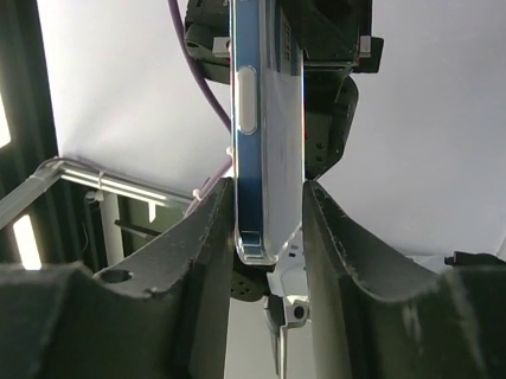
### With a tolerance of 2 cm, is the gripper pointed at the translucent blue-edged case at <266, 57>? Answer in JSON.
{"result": false}

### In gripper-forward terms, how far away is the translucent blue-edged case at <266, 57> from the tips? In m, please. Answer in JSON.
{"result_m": 0.026}

